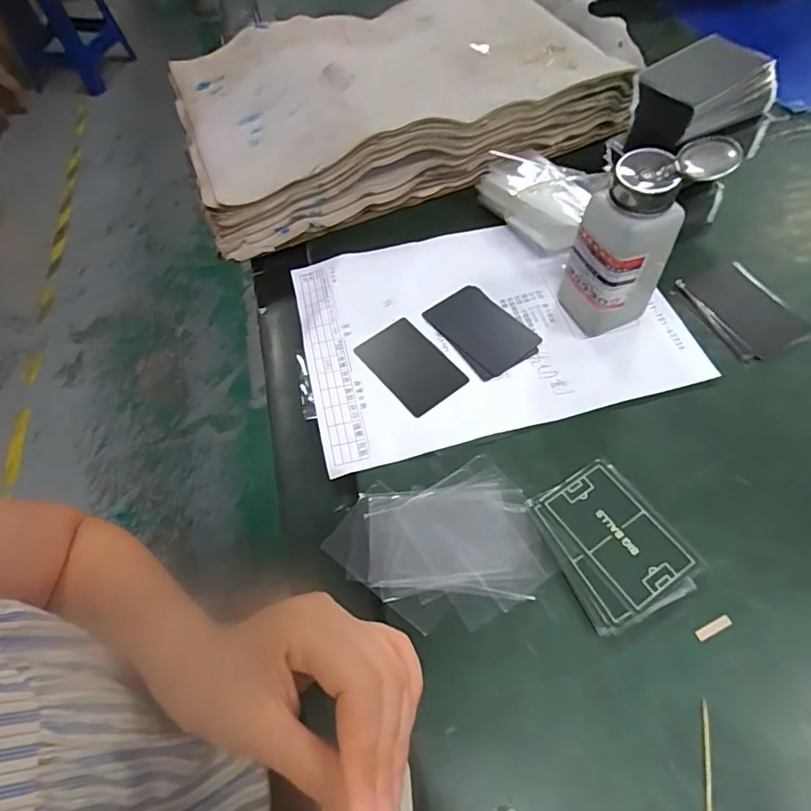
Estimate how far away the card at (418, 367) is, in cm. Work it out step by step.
Opposite edges: (378, 332), (442, 401)
True size: about 7.5 cm
Size in pixels = sqrt((442 - 378)^2 + (401 - 332)^2) = 94 px
Focal length: about 520 px
Depth = focal length * true size / size in pixels = 520 * 7.5 / 94 = 41.5 cm
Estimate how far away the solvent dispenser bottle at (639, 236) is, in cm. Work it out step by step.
Opposite edges: (718, 135), (586, 335)
True size: about 17.1 cm
Size in pixels = sqrt((718 - 586)^2 + (335 - 135)^2) = 240 px
Depth = focal length * true size / size in pixels = 520 * 17.1 / 240 = 37.0 cm
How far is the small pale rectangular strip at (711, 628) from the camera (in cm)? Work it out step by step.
Opposite edges: (696, 638), (730, 618)
True size: about 2.3 cm
Size in pixels = sqrt((730 - 696)^2 + (638 - 618)^2) = 39 px
Depth = focal length * true size / size in pixels = 520 * 2.3 / 39 = 30.7 cm
